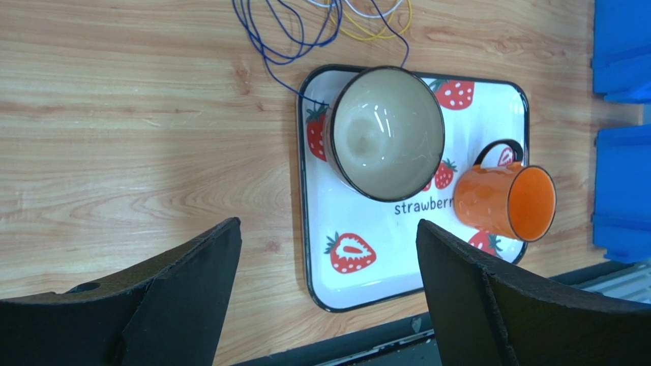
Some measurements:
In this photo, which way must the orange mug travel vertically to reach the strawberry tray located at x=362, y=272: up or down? Down.
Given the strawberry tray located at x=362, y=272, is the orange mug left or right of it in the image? Right.
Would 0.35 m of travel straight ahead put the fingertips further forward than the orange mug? Yes.
